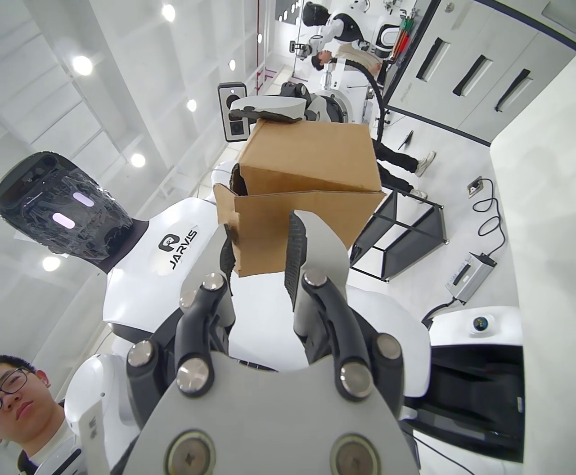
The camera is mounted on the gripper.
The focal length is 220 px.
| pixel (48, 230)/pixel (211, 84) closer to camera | pixel (48, 230) |
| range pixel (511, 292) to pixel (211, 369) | 1.40m |
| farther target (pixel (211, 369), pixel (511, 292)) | pixel (511, 292) |
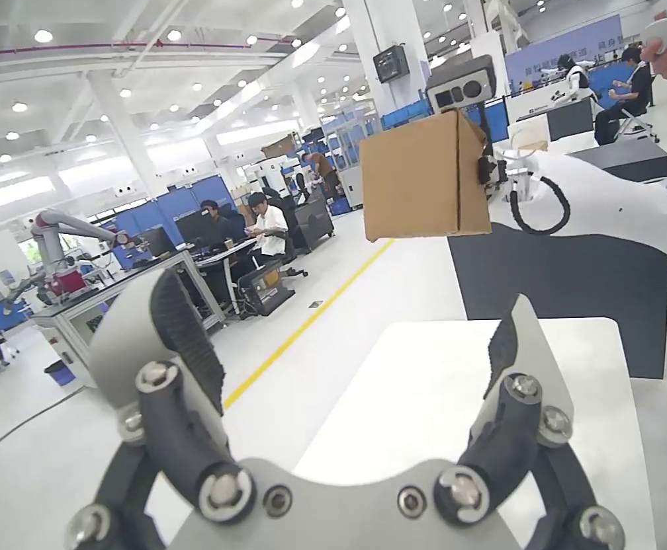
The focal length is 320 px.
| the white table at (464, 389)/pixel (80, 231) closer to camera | the white table at (464, 389) |
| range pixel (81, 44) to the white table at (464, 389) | 6.38m |
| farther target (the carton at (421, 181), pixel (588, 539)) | the carton at (421, 181) |
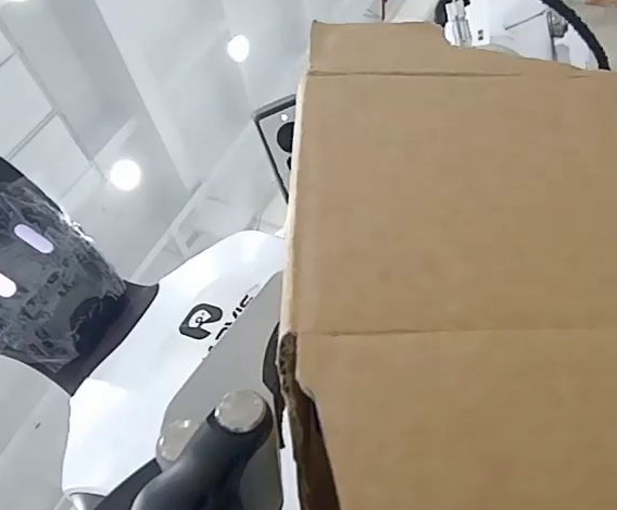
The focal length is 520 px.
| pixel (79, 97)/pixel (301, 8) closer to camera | pixel (79, 97) |
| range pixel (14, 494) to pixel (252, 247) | 5.31m |
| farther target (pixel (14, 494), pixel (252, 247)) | pixel (14, 494) |
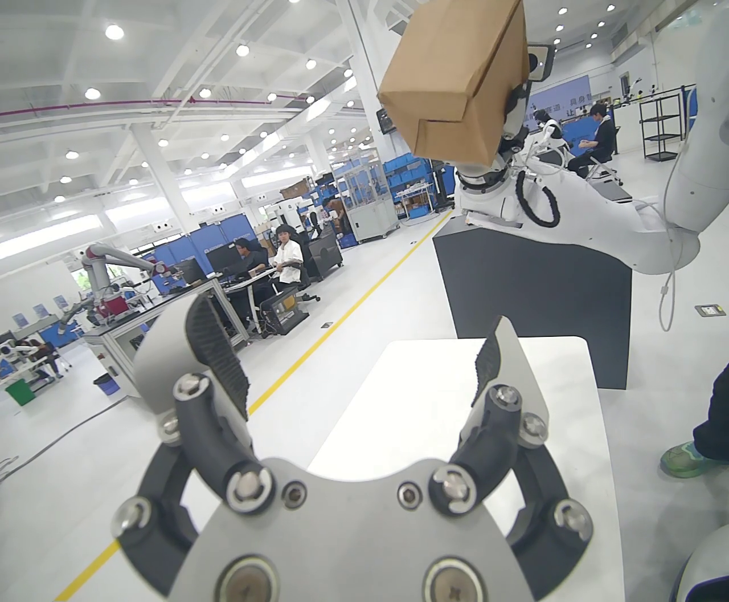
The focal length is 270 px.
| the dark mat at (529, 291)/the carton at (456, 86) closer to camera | the carton |
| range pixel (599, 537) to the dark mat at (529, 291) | 1.03m |
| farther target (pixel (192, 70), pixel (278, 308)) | pixel (192, 70) |
